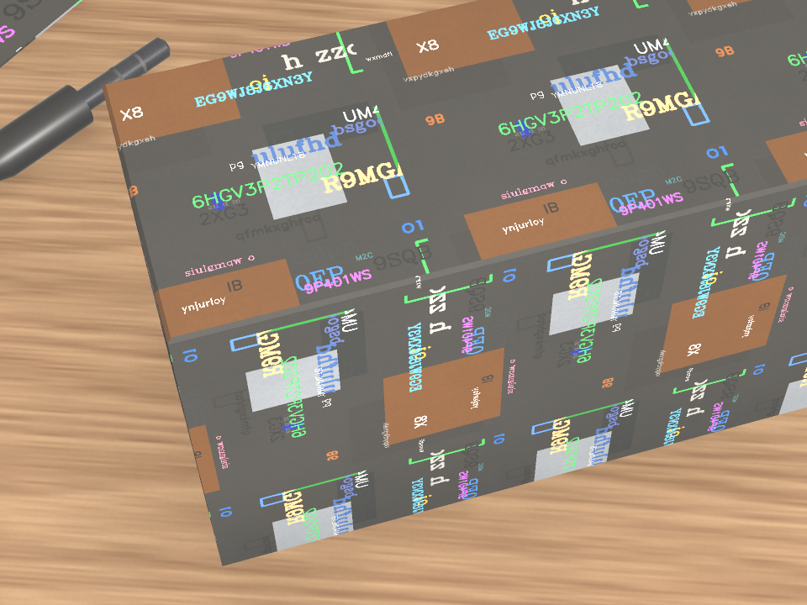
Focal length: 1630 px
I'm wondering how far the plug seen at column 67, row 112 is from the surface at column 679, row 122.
About 0.181 metres

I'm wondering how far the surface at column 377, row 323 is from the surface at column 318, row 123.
About 0.043 metres

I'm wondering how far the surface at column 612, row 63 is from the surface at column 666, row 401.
About 0.080 metres

